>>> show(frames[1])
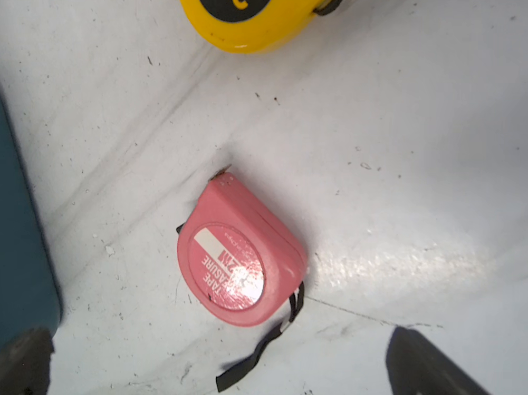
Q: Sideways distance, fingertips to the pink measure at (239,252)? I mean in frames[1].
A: right 0.9 cm
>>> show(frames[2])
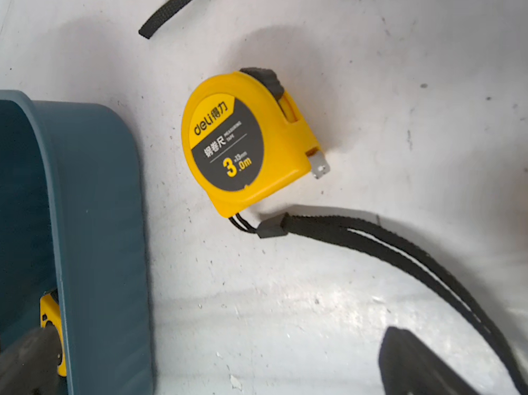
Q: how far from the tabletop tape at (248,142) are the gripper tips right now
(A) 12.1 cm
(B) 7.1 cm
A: (B)
